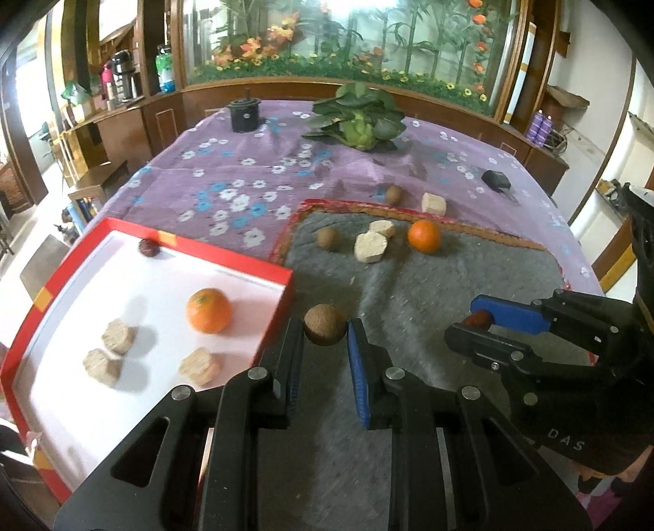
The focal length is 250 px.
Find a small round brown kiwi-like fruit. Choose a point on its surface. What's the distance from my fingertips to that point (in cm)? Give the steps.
Where the fingertips would meet: pixel (323, 332), depth: about 13.1 cm
Small round brown kiwi-like fruit: pixel (325, 325), depth: about 11.7 cm
Forward = object depth - fingertip depth = 11.7 - 13.1 = -1.4 cm
Right of the fingertips: about 0.1 cm
Down from the fingertips: about -0.7 cm
Total distance = sqrt(forward^2 + right^2 + down^2) = sqrt((-1.4)^2 + 0.1^2 + (-0.7)^2) = 1.6 cm
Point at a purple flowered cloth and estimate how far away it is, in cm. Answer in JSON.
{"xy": [229, 172], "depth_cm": 33.7}
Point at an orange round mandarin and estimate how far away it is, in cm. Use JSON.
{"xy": [209, 311], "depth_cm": 15.9}
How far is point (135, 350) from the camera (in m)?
0.151
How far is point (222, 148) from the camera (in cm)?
38.9
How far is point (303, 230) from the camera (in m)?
0.252
